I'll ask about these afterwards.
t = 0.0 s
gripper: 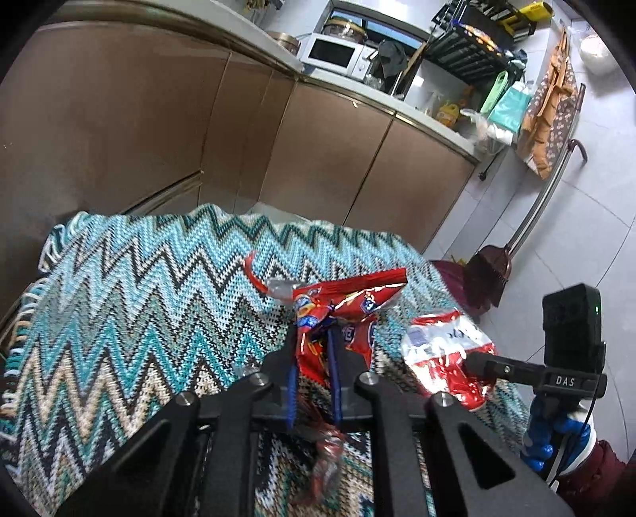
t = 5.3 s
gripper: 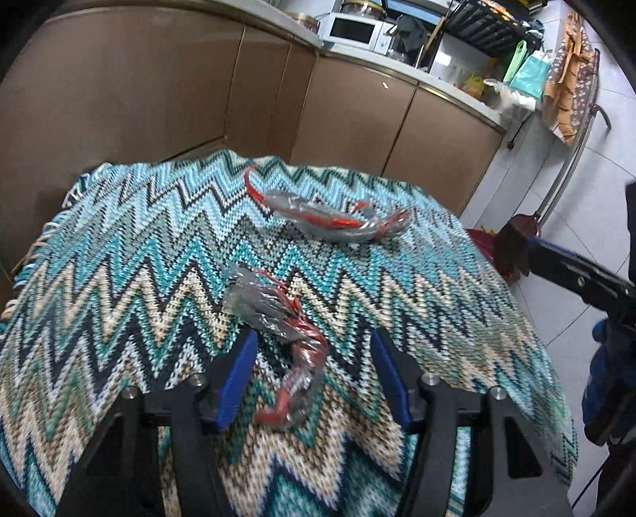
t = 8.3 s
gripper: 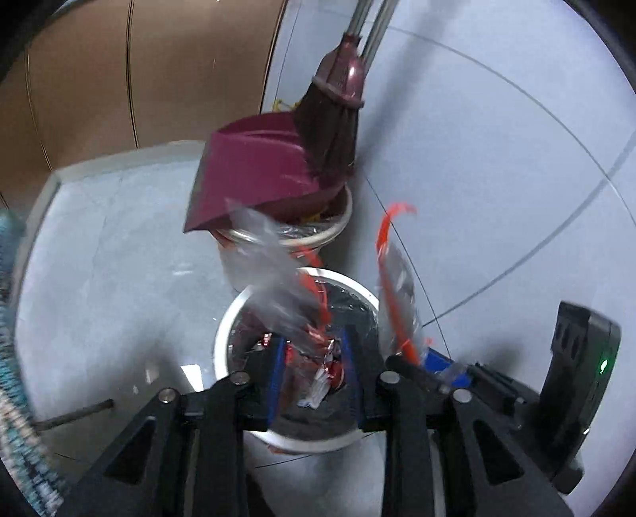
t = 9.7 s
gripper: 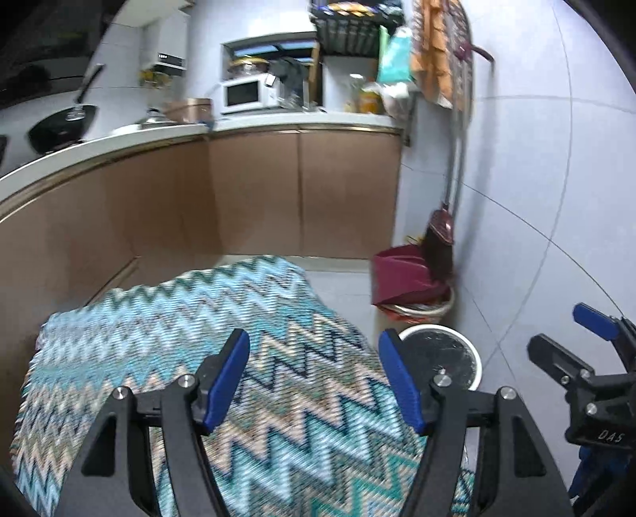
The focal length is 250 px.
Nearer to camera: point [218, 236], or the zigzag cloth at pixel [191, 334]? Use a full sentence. Of point [218, 236] and the zigzag cloth at pixel [191, 334], the camera is closer to the zigzag cloth at pixel [191, 334].
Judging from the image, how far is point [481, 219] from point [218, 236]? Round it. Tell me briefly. As the crow flies, point [481, 219] to point [218, 236] is 121 cm.
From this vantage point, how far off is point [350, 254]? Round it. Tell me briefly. The depth of point [350, 254] is 126 cm.
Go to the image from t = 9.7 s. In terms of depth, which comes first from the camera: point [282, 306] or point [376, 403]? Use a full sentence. Of point [282, 306] and point [376, 403], the shallower in depth is point [376, 403].
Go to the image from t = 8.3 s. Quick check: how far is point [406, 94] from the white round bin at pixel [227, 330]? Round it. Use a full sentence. The actual distance between point [406, 94] and the white round bin at pixel [227, 330] is close to 44 cm.
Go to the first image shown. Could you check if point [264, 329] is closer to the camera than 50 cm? Yes.
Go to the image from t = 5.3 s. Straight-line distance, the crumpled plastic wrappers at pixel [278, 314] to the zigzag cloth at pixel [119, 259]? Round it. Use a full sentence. The real-world distance between the crumpled plastic wrappers at pixel [278, 314] and the zigzag cloth at pixel [119, 259] is approximately 15 cm.
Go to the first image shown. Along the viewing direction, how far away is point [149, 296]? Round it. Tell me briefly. Measured from the camera, point [149, 296] is 19 cm away.
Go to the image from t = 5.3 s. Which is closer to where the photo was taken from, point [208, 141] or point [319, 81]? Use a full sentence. For point [208, 141] versus point [319, 81], closer to the camera is point [208, 141].
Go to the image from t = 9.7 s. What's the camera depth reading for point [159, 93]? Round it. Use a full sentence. The distance between the camera and point [159, 93] comes out to 108 cm.
